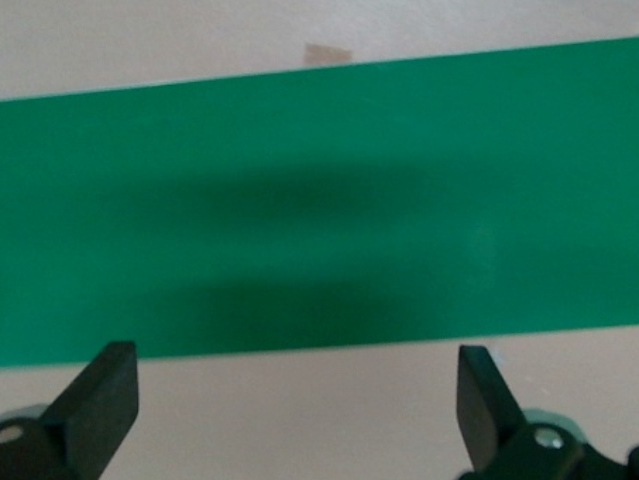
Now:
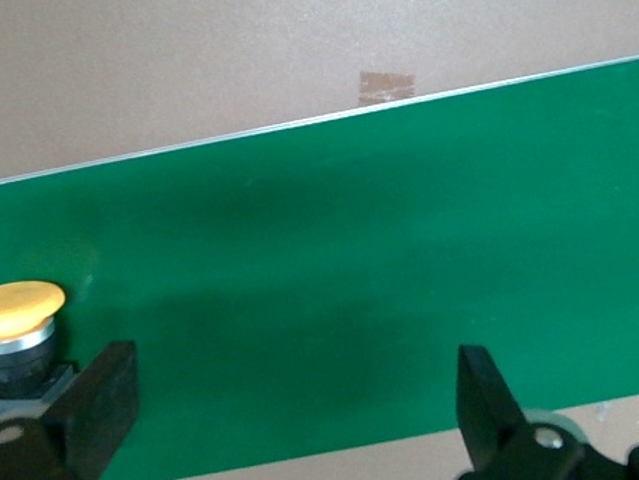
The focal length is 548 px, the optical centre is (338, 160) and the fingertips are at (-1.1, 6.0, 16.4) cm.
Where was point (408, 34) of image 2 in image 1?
[350, 14]
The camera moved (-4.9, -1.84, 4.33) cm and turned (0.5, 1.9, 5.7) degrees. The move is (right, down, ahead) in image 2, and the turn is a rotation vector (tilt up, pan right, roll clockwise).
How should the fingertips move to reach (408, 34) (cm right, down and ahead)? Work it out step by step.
Match in image 1: (350, 14)
Lens distortion: small
Without the rotation = (350, 14) rotated by (-0.5, -1.9, -5.7) degrees = (318, 19)
Parallax in x = 318 − 408 = -90 px
Pixels from centre = 318 − 338 = -20 px
Depth = (focal length × move right − pixels from centre × move ahead) ÷ parallax = (548 × (-4.9) − (-20) × 4.33) ÷ (-90) = (-2685.2 − (-86.6)) ÷ (-90) = -2598.6 ÷ (-90) = 28.9 cm
Right of the camera = (x − centre x) × depth ÷ focal length = (408 − 338) × 28.9 ÷ 548 = 3.7 cm
Down from the camera = (y − centre y) × depth ÷ focal length = (34 − 160) × 28.9 ÷ 548 = -6.6 cm
From the fingertips = (right, down, depth) − fingertips = (3.7, -6.6, 28.9) − (-1.1, 6.0, 16.4) = (4.8, -12.6, 12.5) cm
Would closing now pinch that exact spot? no
